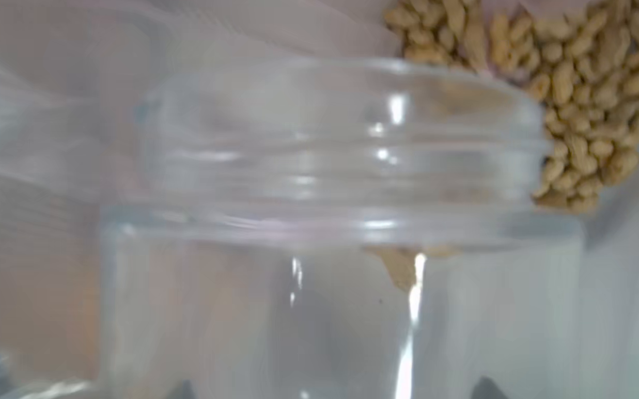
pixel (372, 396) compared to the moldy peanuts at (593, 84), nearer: Pixel (372, 396)
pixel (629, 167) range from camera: 22.5 cm
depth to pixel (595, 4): 21.1 cm
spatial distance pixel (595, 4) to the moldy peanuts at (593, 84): 4.5 cm
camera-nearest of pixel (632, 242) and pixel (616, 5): Pixel (616, 5)
